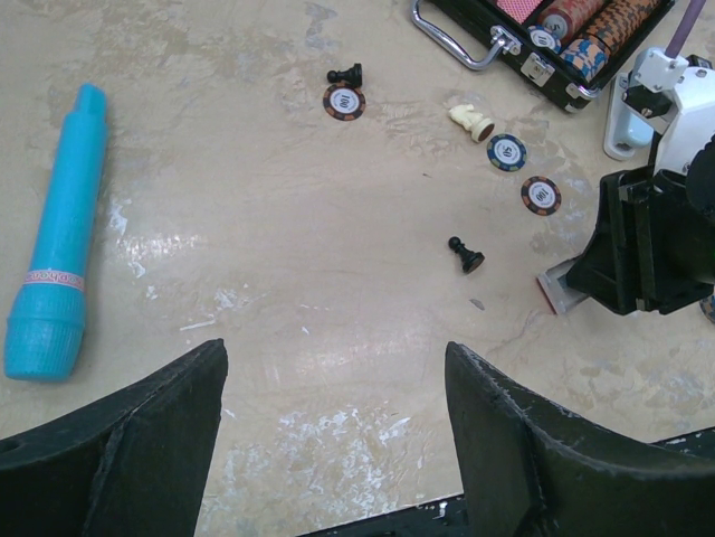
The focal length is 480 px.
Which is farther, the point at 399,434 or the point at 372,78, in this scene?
the point at 372,78

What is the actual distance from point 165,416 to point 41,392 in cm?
30.2

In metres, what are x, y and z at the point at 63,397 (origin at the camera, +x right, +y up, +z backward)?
(-0.207, -0.091, -0.335)

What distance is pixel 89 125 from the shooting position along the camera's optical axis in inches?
14.56

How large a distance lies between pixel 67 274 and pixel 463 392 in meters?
0.305

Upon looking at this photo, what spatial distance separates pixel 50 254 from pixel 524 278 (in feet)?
1.213

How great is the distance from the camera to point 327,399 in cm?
36.3

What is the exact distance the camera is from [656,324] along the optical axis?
0.430m

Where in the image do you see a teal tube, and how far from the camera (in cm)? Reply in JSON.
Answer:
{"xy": [59, 235], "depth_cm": 33.4}

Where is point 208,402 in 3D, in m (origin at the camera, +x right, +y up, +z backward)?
(-0.040, -0.036, -0.128)

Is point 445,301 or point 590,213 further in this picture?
point 590,213

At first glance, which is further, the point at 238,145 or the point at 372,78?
the point at 372,78

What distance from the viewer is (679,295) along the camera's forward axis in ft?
1.046

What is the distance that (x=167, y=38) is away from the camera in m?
0.437

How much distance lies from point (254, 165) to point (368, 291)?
0.146 m

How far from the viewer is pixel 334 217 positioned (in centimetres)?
41.0

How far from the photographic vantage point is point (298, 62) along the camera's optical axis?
0.452 meters

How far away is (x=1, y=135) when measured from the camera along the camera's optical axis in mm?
385
